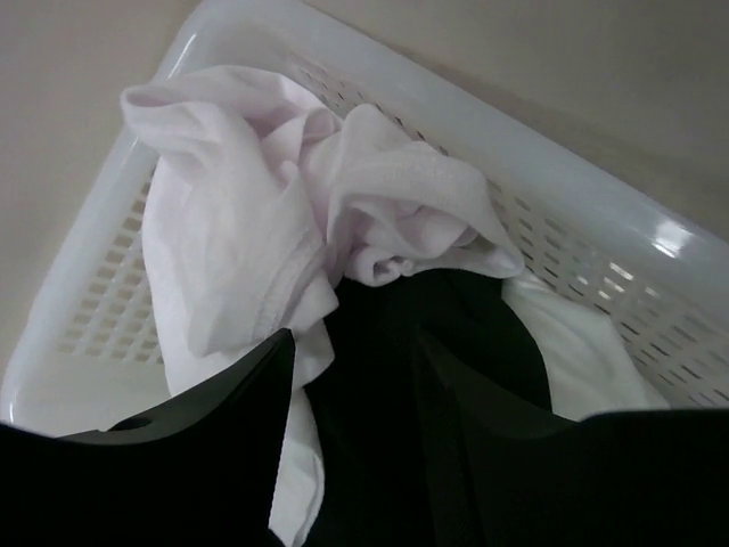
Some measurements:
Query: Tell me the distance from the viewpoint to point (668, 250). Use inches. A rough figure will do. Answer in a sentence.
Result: Point (668, 250) sits about 4 in away.
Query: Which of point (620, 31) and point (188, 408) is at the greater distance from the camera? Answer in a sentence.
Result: That's point (620, 31).
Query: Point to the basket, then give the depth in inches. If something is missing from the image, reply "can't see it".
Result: (639, 222), 4 in
